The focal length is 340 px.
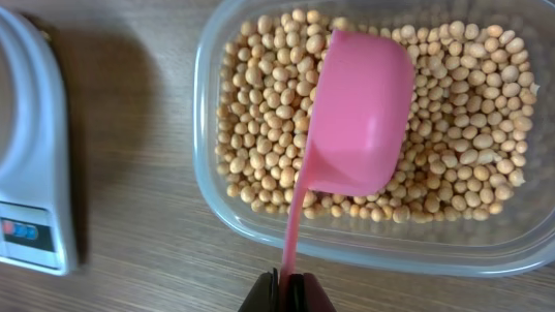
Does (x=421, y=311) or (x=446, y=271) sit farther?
(x=421, y=311)

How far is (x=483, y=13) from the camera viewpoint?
0.449 ft

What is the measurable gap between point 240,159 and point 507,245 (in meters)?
0.115

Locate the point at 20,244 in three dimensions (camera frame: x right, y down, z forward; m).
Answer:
(-0.222, 0.076, 0.291)

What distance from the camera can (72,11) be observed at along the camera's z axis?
27.1 centimetres

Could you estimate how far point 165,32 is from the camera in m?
0.243

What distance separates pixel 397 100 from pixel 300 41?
2.13 inches

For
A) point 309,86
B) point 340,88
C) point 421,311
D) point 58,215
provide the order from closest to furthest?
point 340,88 → point 309,86 → point 421,311 → point 58,215

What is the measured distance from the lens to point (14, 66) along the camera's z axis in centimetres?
24.2

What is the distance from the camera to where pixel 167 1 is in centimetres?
24.0

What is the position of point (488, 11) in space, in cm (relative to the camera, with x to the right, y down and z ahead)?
(8.6, -5.9, 13.4)

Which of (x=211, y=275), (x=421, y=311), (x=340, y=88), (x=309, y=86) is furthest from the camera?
(x=211, y=275)

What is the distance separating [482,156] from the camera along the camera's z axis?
15.2 centimetres

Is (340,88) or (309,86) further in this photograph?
(309,86)

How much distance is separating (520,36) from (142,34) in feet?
0.765

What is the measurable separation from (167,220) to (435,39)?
0.213 m

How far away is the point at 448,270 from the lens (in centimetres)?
12.9

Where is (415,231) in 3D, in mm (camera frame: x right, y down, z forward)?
(61, 34, 145)

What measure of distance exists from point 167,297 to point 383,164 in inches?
8.39

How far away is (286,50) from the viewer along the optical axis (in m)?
0.154

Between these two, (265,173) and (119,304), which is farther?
(119,304)

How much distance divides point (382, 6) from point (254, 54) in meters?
0.060

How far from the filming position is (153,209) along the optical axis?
0.260 meters
